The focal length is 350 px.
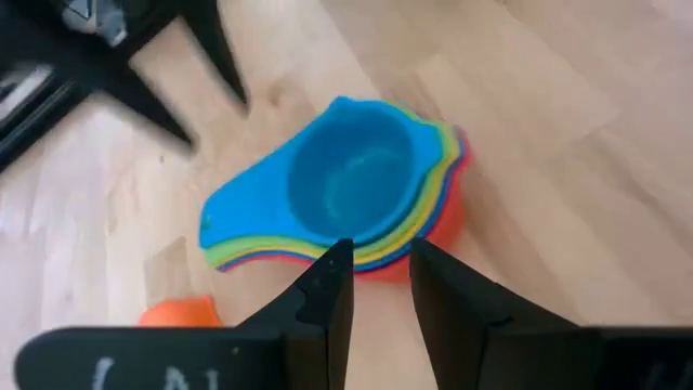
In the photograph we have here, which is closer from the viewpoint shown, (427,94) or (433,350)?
(433,350)

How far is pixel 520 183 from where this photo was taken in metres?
0.180

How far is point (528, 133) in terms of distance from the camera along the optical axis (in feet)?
0.611

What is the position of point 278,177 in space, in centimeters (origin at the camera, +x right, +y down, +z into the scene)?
(-3.3, -1.0, 16.6)

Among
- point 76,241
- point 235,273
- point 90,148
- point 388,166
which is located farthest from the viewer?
point 90,148

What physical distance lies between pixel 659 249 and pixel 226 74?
0.198 meters

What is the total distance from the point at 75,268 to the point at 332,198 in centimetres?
31.1

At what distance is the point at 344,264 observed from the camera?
0.086m

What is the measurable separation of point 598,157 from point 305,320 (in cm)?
17.2

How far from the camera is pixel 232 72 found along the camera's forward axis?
0.493ft

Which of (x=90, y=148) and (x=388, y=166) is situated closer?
(x=388, y=166)

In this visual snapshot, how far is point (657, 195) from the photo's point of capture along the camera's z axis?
15.3 centimetres

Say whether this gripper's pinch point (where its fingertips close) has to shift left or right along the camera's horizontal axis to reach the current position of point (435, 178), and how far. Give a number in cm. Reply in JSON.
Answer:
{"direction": "right", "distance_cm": 2.3}

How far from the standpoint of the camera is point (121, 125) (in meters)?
0.384

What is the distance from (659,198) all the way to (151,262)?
333 mm

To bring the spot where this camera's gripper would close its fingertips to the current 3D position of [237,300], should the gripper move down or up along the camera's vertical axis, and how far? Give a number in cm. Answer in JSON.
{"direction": "down", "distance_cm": 5.0}

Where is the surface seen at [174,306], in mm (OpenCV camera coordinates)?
(-114, 70, 227)

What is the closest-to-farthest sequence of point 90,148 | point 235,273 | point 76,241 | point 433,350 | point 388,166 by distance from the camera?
point 433,350, point 388,166, point 235,273, point 76,241, point 90,148

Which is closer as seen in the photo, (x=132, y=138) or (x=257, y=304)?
(x=257, y=304)

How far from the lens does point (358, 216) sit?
0.159 m

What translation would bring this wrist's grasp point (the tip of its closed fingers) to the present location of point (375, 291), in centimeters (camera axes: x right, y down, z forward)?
(0.4, 3.3, 8.6)

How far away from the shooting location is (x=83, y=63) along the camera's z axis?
134mm

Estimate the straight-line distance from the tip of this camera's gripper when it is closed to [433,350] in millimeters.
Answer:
32

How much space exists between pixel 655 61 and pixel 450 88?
0.099 metres

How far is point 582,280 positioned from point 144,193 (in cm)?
34.0

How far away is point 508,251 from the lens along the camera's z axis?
17.2 cm

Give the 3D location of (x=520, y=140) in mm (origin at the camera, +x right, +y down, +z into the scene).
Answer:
(92, -31, 187)
